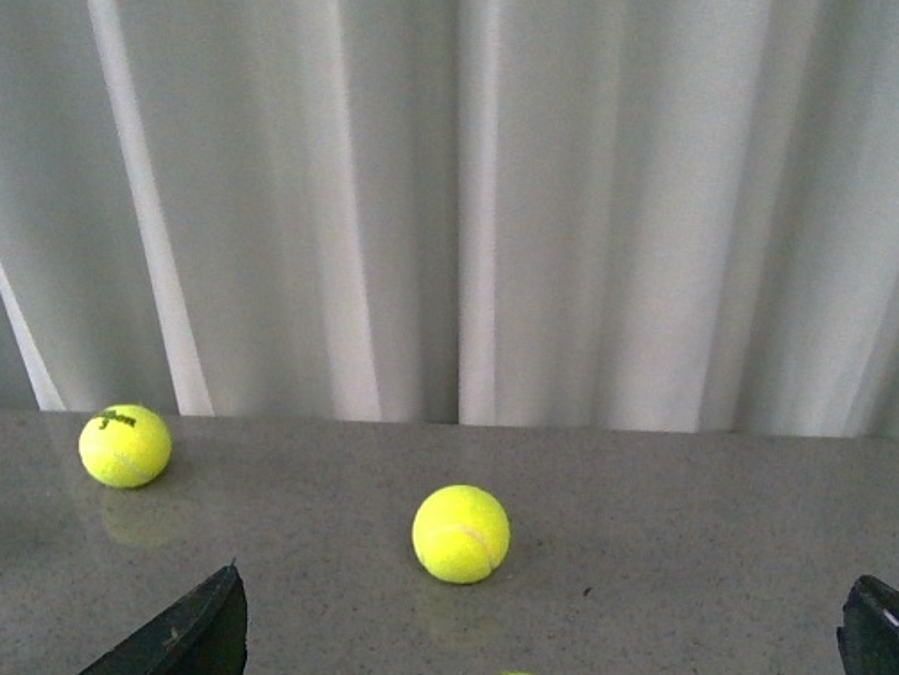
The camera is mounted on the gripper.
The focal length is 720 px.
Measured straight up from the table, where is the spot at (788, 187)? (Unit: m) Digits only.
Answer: 0.227
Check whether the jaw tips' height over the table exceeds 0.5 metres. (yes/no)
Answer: no
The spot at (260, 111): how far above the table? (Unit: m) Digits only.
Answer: 0.283
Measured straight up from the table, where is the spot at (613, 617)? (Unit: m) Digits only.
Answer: 0.000
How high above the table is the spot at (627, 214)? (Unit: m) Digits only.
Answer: 0.205
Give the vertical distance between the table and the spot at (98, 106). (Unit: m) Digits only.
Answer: 0.286
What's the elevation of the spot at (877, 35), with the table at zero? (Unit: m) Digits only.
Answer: 0.341
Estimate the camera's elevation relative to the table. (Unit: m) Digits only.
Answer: 0.341
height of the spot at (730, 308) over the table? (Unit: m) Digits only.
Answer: 0.122
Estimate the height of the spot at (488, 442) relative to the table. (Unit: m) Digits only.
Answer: 0.000
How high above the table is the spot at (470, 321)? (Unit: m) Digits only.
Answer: 0.112
